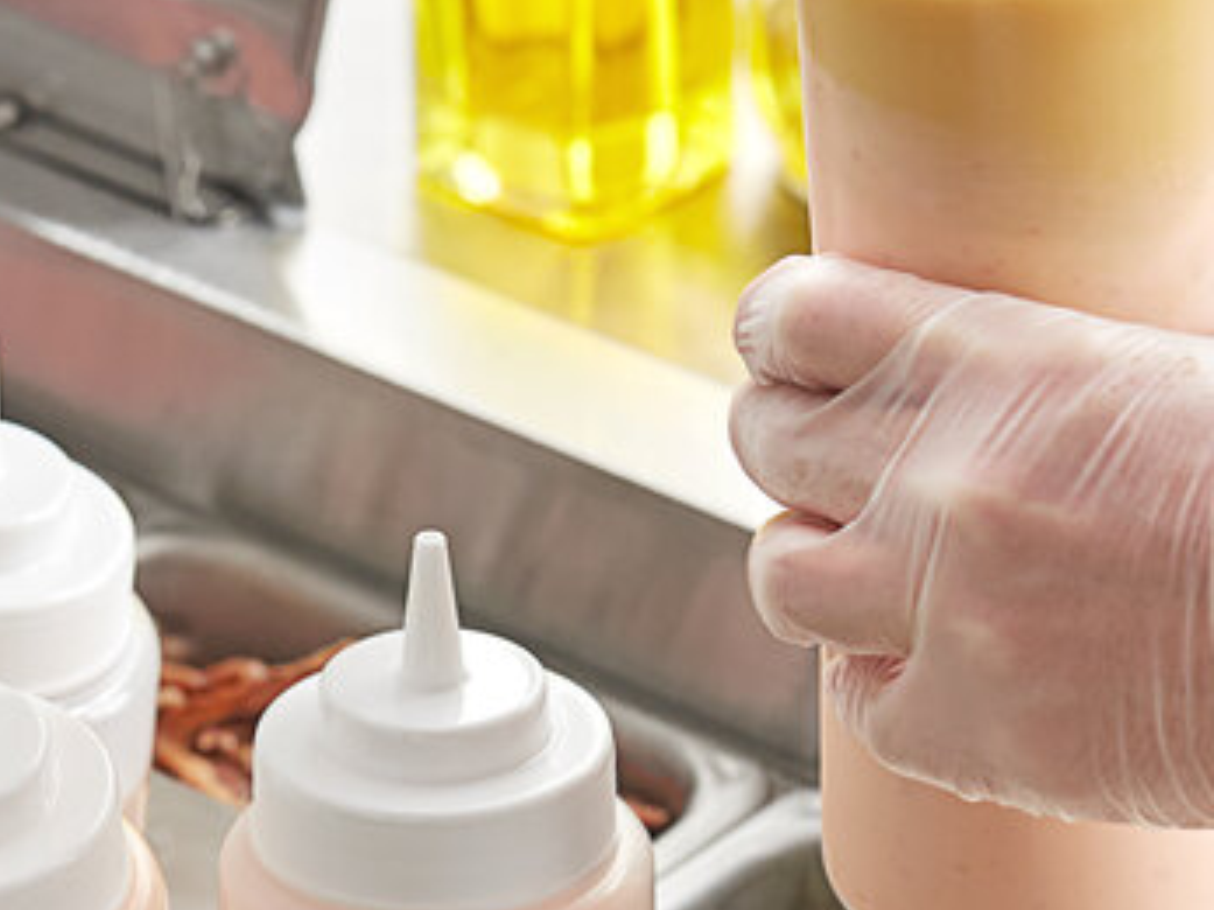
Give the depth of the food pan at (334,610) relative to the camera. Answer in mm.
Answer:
1315 millimeters
